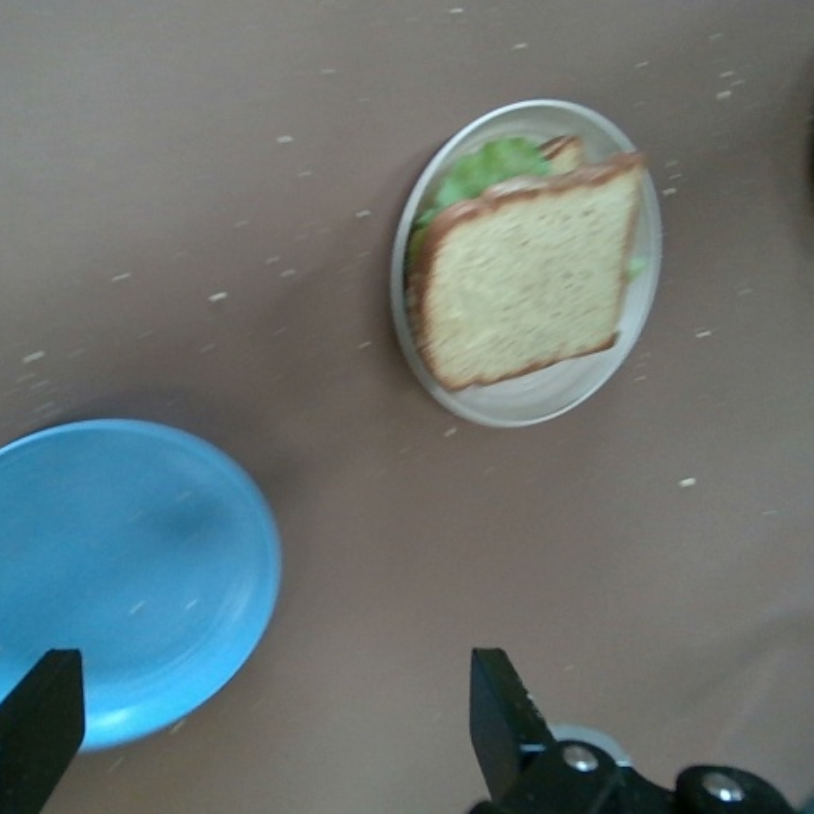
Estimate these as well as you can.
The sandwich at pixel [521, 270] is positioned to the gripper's right.
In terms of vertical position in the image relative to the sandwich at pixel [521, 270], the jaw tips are further down.
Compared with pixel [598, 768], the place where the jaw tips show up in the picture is higher.
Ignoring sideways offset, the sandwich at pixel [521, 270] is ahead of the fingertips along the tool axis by 0.212 metres.
